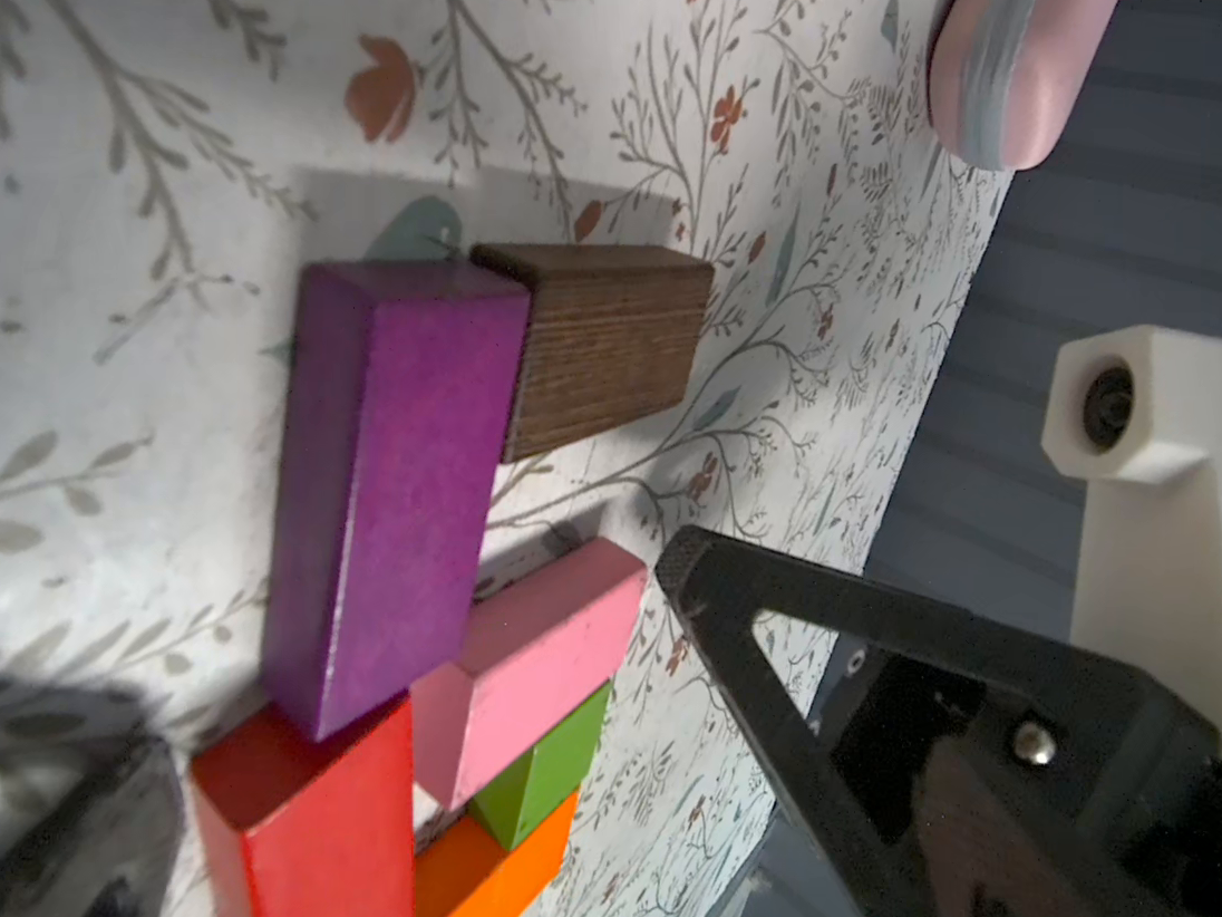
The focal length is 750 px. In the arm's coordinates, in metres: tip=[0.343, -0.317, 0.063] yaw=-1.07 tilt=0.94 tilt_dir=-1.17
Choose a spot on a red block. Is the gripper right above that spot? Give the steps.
Red block: at (312, 857)
Where the gripper would land: (407, 664)
Offset right in the picture ≈ -0.019 m
Offset up in the picture ≈ -0.020 m
Picture right, in the arm's axes = (cos(yaw), sin(yaw)) = (cos(-1.07), sin(-1.07)) = (0.480, -0.877)
Picture up, in the arm's axes = (-sin(yaw), cos(yaw)) = (0.877, 0.480)
Move = offset right × picture right + offset up × picture up = -0.019 × (0.480, -0.877) + (-0.020) × (0.877, 0.480) = (-0.027, 0.007) m
Target = tip + move = (0.343, -0.317) + (-0.027, 0.007) = (0.316, -0.310) m
Distance to move = √((-0.027)² + 0.007²) = 0.028 m
Lined up (within 0.02 m)? 0.028 ≥ 0.02, so no
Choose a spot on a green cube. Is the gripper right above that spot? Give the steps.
Green cube: at (537, 773)
Where the gripper would land: (407, 664)
Offset right in the picture ≈ 0.027 m
Offset up in the picture ≈ -0.061 m
Picture right, in the arm's axes = (cos(yaw), sin(yaw)) = (cos(-1.07), sin(-1.07)) = (0.480, -0.877)
Picture up, in the arm's axes = (-sin(yaw), cos(yaw)) = (0.877, 0.480)
Move = offset right × picture right + offset up × picture up = 0.027 × (0.480, -0.877) + (-0.061) × (0.877, 0.480) = (-0.041, -0.053) m
Target = tip + move = (0.343, -0.317) + (-0.041, -0.053) = (0.302, -0.370) m
Distance to move = √((-0.041)² + (-0.053)²) = 0.067 m
Lined up (within 0.02 m)? 0.067 ≥ 0.02, so no
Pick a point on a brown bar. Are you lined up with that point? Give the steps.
Brown bar: at (605, 354)
Where the gripper would land: (407, 664)
Offset right in the picture ≈ 0.047 m
Offset up in the picture ≈ 0.028 m
Picture right, in the arm's axes = (cos(yaw), sin(yaw)) = (cos(-1.07), sin(-1.07)) = (0.480, -0.877)
Picture up, in the arm's axes = (-sin(yaw), cos(yaw)) = (0.877, 0.480)
Move = offset right × picture right + offset up × picture up = 0.047 × (0.480, -0.877) + 0.028 × (0.877, 0.480) = (0.047, -0.028) m
Target = tip + move = (0.343, -0.317) + (0.047, -0.028) = (0.390, -0.345) m
Distance to move = √(0.047² + (-0.028)²) = 0.055 m
Lined up (within 0.02 m)? 0.055 ≥ 0.02, so no
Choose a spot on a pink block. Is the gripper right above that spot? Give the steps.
Pink block: at (532, 668)
Where the gripper would land: (407, 664)
Offset right in the picture ≈ 0.026 m
Offset up in the picture ≈ -0.026 m
Picture right, in the arm's axes = (cos(yaw), sin(yaw)) = (cos(-1.07), sin(-1.07)) = (0.480, -0.877)
Picture up, in the arm's axes = (-sin(yaw), cos(yaw)) = (0.877, 0.480)
Move = offset right × picture right + offset up × picture up = 0.026 × (0.480, -0.877) + (-0.026) × (0.877, 0.480) = (-0.010, -0.035) m
Target = tip + move = (0.343, -0.317) + (-0.010, -0.035) = (0.333, -0.352) m
Distance to move = √((-0.010)² + (-0.035)²) = 0.036 m
Lined up (within 0.02 m)? 0.036 ≥ 0.02, so no
